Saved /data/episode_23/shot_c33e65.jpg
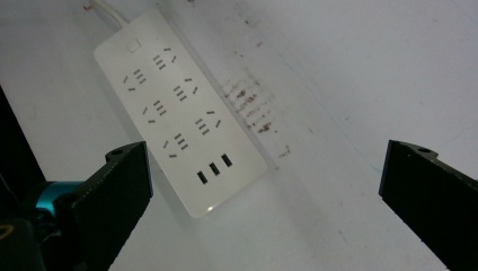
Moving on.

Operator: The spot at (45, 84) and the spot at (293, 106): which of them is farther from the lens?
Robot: The spot at (45, 84).
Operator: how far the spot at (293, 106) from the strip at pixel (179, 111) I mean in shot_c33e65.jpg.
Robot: 11.7 cm.
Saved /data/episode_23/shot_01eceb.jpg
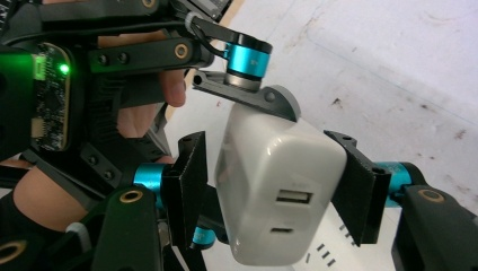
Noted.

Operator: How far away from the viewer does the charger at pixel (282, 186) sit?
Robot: 6.0 cm.
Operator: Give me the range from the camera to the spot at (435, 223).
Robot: 6.6 cm.
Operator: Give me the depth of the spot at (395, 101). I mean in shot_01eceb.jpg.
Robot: 21.0 cm.
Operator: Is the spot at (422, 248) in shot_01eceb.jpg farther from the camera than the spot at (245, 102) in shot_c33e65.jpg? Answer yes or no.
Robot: No.
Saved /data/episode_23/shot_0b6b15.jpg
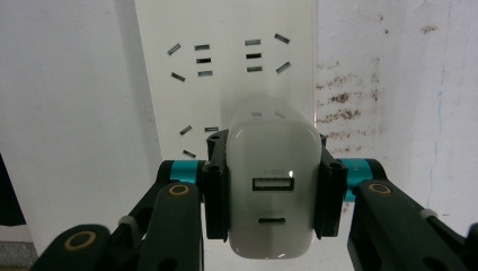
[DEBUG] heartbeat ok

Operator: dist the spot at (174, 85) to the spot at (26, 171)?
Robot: 14.4 cm.
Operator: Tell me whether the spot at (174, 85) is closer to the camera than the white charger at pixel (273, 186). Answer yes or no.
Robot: No.
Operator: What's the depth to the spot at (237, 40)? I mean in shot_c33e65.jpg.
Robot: 27.8 cm.
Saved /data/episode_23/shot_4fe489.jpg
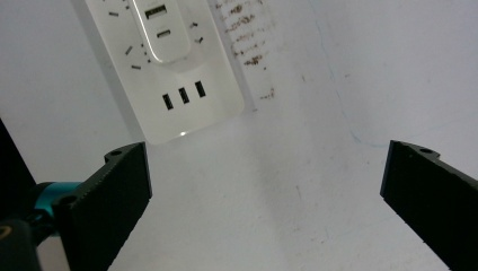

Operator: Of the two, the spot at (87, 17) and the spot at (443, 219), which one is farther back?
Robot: The spot at (87, 17).
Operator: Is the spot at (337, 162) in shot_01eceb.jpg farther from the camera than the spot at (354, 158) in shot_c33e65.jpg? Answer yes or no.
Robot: No.
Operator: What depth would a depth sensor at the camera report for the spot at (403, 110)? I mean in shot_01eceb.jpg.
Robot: 20.3 cm.
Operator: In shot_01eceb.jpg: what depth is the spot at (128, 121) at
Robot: 17.3 cm.
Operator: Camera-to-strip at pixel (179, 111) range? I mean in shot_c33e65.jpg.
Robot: 24.3 cm.
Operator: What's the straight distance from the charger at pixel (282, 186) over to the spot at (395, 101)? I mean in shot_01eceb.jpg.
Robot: 19.9 cm.
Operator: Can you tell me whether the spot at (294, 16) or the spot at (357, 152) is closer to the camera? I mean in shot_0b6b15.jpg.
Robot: The spot at (294, 16).
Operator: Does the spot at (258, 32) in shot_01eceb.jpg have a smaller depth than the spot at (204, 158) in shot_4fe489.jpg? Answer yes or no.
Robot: No.
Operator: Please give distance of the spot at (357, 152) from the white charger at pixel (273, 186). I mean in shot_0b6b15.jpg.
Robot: 10.2 cm.
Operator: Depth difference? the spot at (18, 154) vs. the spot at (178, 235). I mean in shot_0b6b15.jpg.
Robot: 12.3 cm.
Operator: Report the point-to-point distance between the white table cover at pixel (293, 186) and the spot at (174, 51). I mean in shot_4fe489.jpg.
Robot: 16.0 cm.
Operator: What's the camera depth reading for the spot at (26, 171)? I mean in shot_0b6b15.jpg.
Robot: 18.0 cm.
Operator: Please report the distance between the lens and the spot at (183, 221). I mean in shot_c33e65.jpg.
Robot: 25.4 cm.
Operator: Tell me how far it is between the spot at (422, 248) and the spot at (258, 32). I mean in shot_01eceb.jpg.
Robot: 37.6 cm.
